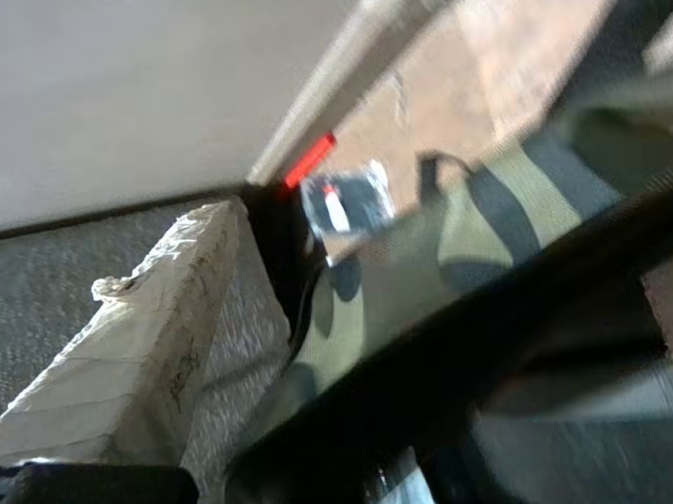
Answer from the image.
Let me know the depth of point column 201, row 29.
around 0.403 m

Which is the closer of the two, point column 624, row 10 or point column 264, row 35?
point column 624, row 10

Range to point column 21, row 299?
around 0.643 m

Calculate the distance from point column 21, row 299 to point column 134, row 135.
around 0.265 m

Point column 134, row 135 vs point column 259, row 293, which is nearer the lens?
point column 134, row 135

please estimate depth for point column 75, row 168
around 0.566 m

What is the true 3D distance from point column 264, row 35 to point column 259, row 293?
around 0.398 m

